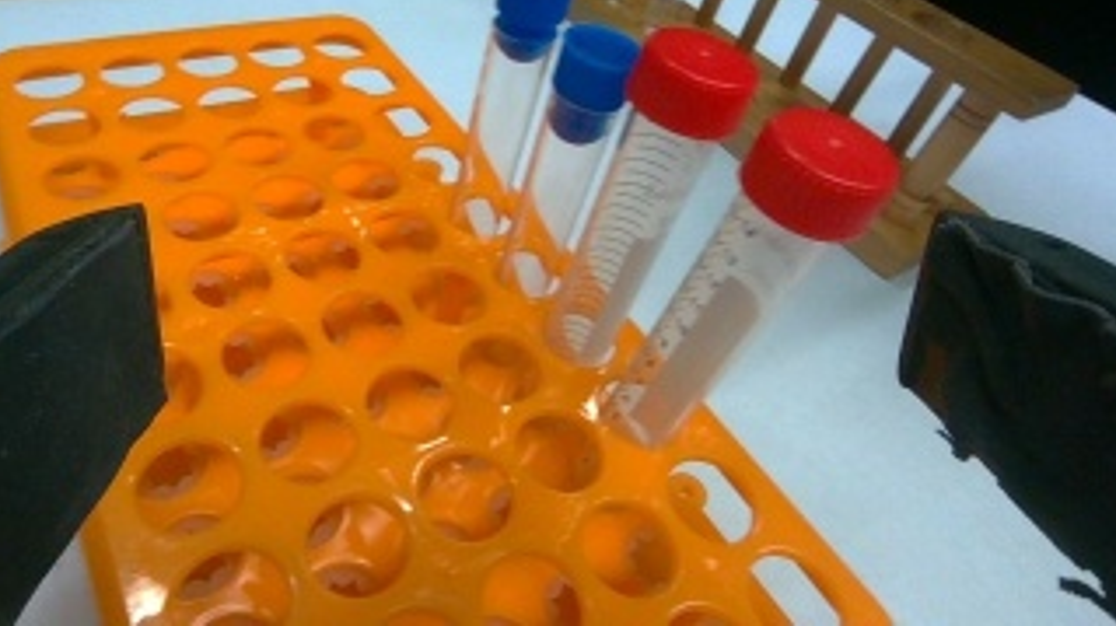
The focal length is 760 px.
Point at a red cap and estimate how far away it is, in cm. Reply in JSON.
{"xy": [820, 169], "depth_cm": 11.0}
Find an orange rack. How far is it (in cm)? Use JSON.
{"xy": [379, 477], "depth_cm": 14.3}
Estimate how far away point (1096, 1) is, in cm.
79.4
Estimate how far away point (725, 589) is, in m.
0.138
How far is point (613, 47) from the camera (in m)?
0.146
